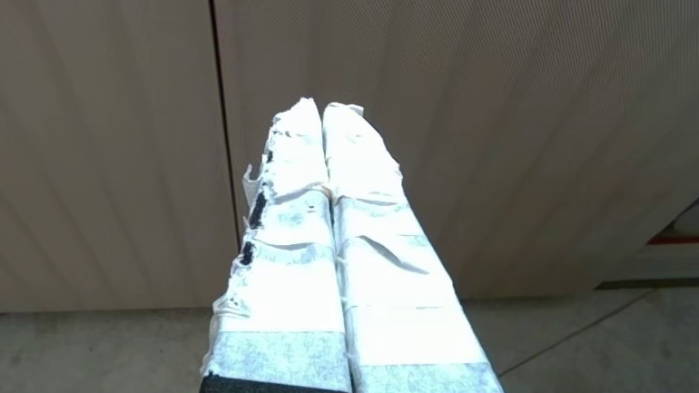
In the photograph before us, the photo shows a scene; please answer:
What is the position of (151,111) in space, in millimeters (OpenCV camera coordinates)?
(-131, -56, 374)

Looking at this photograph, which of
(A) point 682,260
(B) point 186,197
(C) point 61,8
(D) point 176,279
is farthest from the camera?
(A) point 682,260

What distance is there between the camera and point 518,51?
367 millimetres

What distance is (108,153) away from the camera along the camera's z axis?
41.0 centimetres

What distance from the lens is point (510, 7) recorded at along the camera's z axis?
33.5 centimetres

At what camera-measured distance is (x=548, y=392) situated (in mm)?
746

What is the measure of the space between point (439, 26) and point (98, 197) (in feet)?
0.978

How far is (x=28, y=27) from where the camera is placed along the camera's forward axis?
30.2 cm

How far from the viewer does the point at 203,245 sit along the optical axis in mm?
551

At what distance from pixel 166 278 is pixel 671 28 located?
0.487 m

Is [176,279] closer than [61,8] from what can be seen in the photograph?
No

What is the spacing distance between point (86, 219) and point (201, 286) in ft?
0.585

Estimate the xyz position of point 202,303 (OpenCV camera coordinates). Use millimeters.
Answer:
(-171, 124, 677)

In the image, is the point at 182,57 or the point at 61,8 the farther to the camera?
the point at 182,57

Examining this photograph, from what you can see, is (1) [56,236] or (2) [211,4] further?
(1) [56,236]

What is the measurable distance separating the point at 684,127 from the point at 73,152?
17.56 inches

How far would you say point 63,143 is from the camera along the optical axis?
1.293 ft

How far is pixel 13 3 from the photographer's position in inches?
11.30

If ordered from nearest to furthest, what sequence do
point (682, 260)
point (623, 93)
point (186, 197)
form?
point (623, 93) < point (186, 197) < point (682, 260)

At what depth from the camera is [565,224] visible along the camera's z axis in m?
0.588

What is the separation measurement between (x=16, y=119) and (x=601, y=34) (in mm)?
372

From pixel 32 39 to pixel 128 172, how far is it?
0.143 m

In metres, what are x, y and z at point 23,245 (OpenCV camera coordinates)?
(-0.305, 0.047, 0.521)
